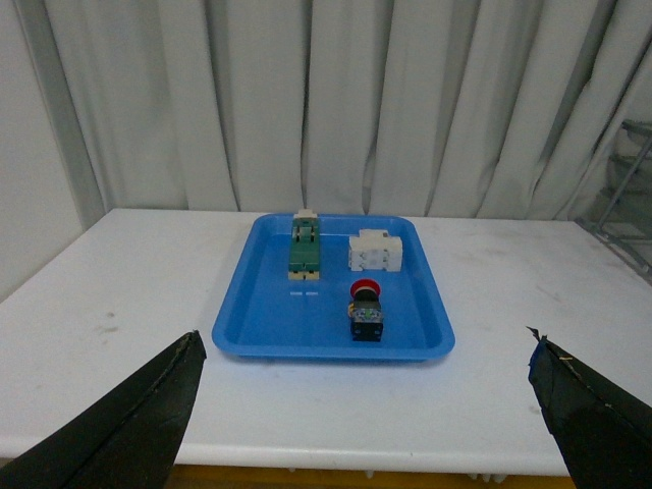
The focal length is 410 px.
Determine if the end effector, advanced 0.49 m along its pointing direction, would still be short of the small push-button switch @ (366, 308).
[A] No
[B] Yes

[A] No

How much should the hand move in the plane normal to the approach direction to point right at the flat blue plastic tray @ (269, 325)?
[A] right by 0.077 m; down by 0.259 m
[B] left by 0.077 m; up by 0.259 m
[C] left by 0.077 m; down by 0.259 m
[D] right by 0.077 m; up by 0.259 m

[C] left by 0.077 m; down by 0.259 m

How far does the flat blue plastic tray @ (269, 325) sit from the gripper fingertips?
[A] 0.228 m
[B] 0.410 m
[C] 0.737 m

[B] 0.410 m

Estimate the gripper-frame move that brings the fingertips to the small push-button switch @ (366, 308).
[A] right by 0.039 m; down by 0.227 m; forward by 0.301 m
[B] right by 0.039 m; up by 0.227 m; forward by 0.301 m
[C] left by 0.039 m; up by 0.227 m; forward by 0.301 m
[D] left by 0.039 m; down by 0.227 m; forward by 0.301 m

[A] right by 0.039 m; down by 0.227 m; forward by 0.301 m

